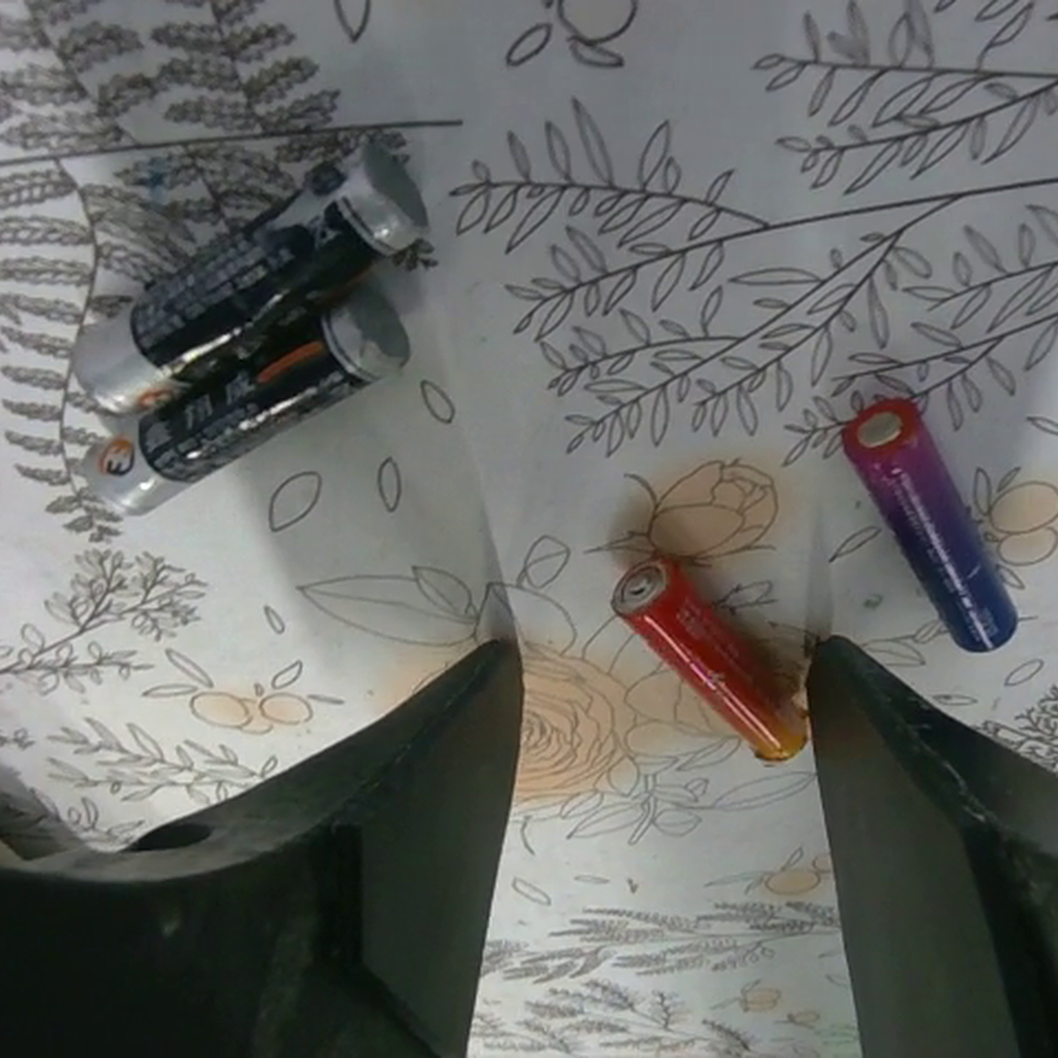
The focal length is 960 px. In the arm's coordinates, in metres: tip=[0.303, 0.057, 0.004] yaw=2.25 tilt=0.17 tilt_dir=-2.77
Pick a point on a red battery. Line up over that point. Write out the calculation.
Red battery: pixel (662, 607)
Where the gripper would land: (662, 656)
Gap right in the picture ≈ 0.000 m
Gap up in the picture ≈ 0.017 m
Picture right, in the arm's axes = (cos(yaw), sin(yaw)) = (cos(2.25), sin(2.25)) = (-0.628, 0.778)
Picture up, in the arm's axes = (-sin(yaw), cos(yaw)) = (-0.778, -0.628)
Move = gap right × picture right + gap up × picture up = 0.000 × (-0.628, 0.778) + 0.017 × (-0.778, -0.628) = (-0.013, -0.011) m
Goal = tip + move = (0.303, 0.057) + (-0.013, -0.011) = (0.290, 0.046) m
Distance to move = √((-0.013)² + (-0.011)²) = 0.017 m
Lined up before moving (within 0.02 m)? 0.017 < 0.02, so yes
